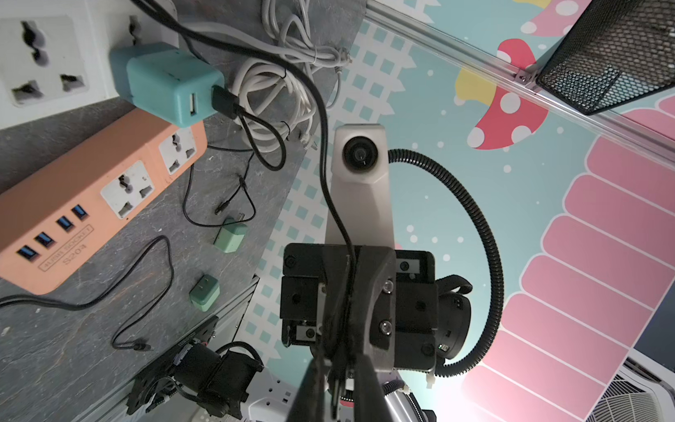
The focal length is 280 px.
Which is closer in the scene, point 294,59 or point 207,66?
point 207,66

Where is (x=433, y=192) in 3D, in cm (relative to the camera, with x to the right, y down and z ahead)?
(25.0, -4.4, 72.2)

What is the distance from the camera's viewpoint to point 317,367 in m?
0.084

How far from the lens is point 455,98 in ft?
2.325

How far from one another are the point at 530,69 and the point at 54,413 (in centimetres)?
95.5

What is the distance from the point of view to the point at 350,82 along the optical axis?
0.740 metres

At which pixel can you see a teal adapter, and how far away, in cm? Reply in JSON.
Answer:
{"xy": [169, 85], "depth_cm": 14.9}

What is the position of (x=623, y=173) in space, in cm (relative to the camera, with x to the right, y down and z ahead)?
(68.9, -8.4, 66.7)

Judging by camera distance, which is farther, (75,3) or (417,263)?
(417,263)

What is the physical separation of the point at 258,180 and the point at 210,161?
0.159 meters

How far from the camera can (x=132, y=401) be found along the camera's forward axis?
1.280ft

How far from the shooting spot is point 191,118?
0.542 ft

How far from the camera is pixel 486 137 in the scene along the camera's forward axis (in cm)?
70.2

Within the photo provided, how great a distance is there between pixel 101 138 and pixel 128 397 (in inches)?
15.12

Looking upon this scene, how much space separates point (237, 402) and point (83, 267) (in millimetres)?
333

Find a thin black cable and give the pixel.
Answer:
(324, 149)

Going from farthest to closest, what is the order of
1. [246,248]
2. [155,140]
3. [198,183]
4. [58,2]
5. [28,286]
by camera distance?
[246,248] > [198,183] > [155,140] > [28,286] > [58,2]

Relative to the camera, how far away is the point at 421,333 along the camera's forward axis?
18.5cm

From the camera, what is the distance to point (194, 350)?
0.483 meters
